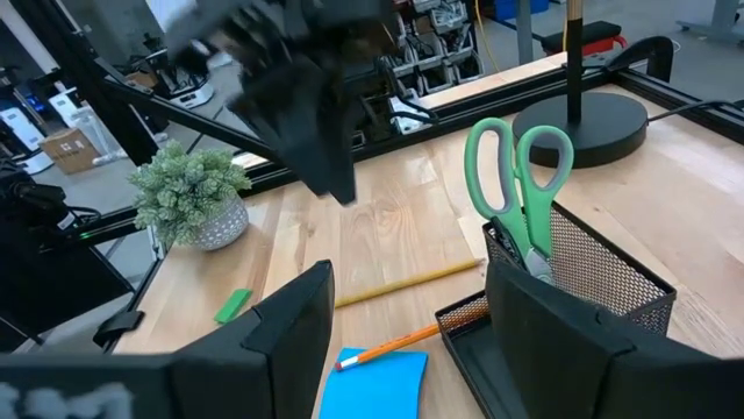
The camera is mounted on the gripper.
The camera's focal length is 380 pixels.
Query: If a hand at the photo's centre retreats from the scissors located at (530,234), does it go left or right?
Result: left
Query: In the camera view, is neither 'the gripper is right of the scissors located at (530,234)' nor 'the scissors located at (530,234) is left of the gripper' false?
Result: no
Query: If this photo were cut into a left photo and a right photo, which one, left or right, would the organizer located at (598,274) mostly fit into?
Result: right
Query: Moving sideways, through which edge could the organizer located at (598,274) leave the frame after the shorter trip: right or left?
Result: right
